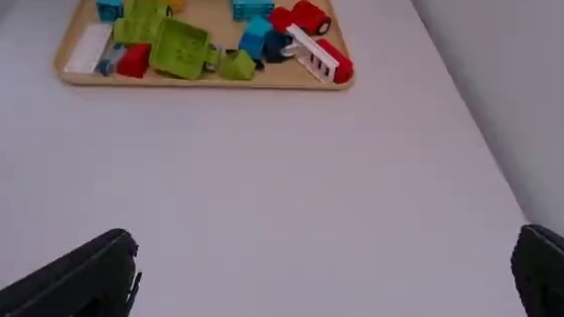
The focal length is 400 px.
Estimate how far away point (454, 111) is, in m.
0.576
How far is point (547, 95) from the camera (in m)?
0.477
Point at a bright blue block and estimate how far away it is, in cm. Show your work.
Position in the image: (110, 2)
Opposite edges: (97, 7), (123, 7)
Apparent span = 123 − 97 = 26 px
Real span ≈ 3.3 cm
Depth = focal length × real span / apparent span = 400 × 3.3 / 26 = 50.8 cm
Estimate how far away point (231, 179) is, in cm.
42.1
